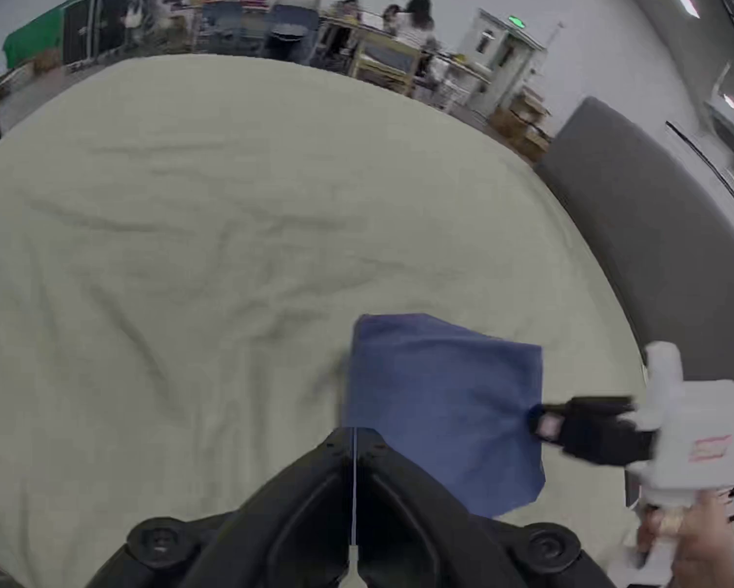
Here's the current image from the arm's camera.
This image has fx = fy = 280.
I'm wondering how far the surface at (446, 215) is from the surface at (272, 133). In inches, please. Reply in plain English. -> The distance separating the surface at (272, 133) and the surface at (446, 215) is roughly 13.2 in.
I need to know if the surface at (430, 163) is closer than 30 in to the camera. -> Yes.
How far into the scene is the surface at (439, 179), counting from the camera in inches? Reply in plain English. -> Looking through the camera, the surface at (439, 179) is about 21.0 in away.
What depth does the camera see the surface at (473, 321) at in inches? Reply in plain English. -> From where the picture was taken, the surface at (473, 321) is about 13.0 in away.
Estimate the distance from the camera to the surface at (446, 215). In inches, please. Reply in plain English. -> Relative to the camera, the surface at (446, 215) sits at a depth of 17.9 in.
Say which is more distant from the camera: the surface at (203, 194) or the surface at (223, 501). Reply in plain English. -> Between the surface at (223, 501) and the surface at (203, 194), the one that lies farther from the camera is the surface at (203, 194).
